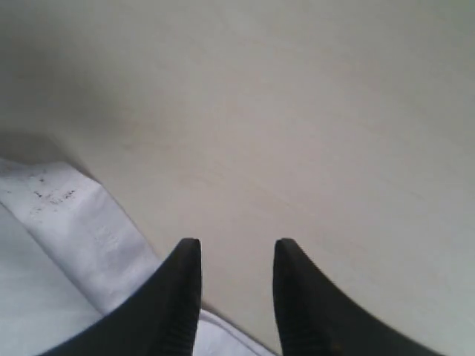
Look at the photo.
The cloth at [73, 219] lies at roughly 18.3 cm from the camera.
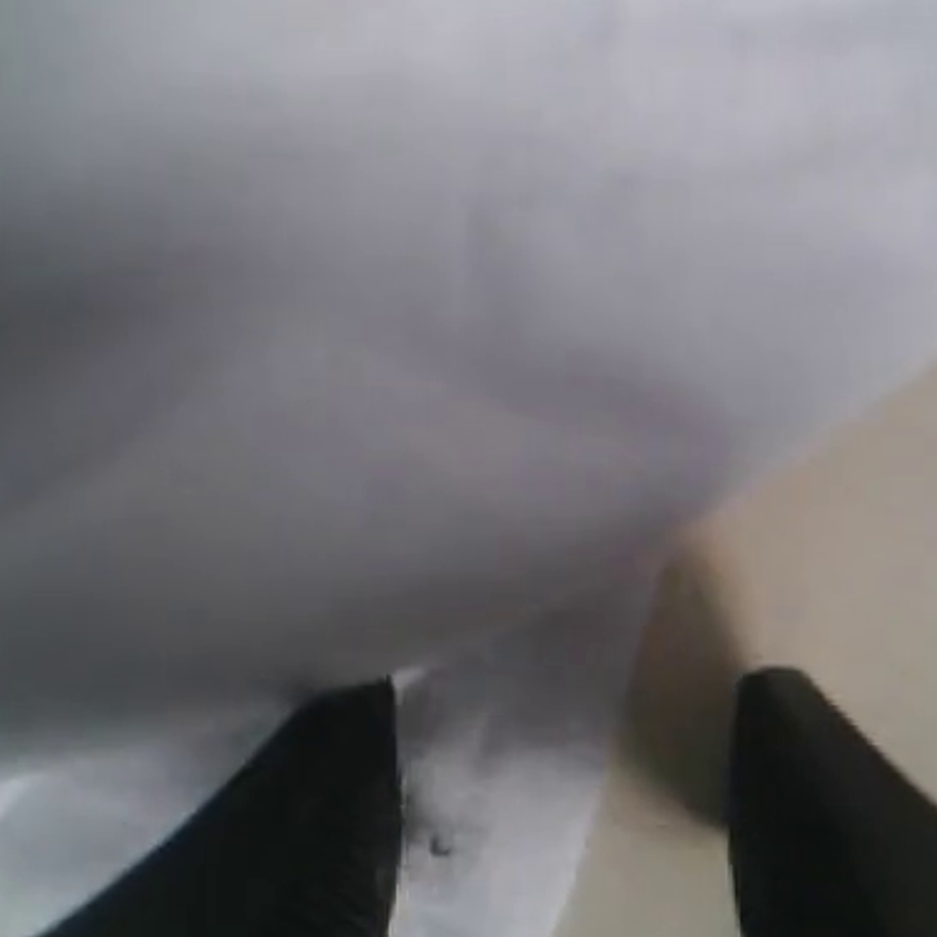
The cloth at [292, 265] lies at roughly 12.0 cm from the camera.
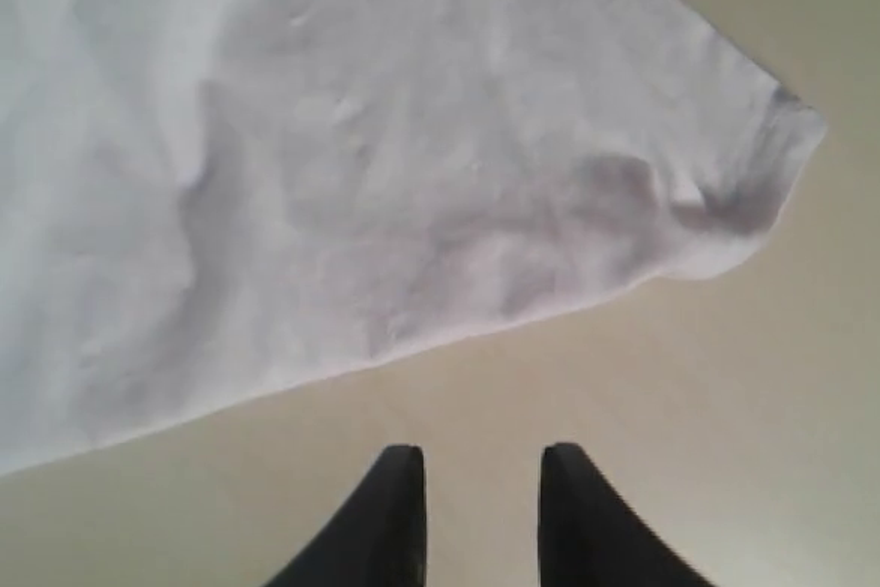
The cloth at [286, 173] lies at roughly 24.1 cm from the camera.
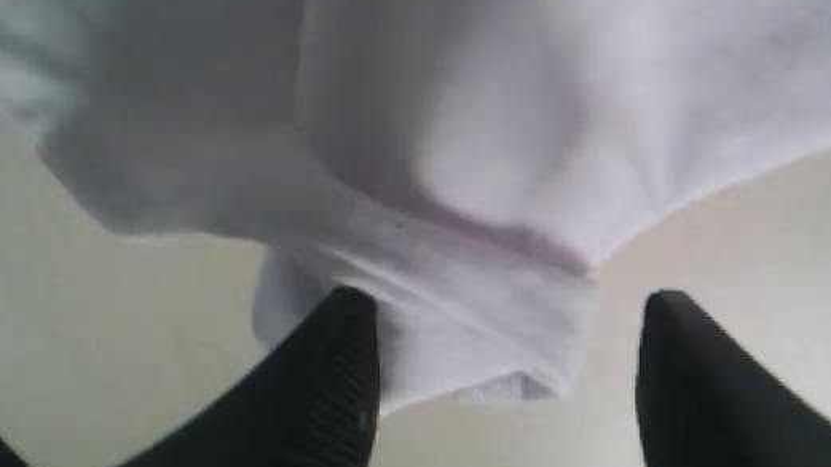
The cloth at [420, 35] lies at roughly 12.7 cm from the camera.
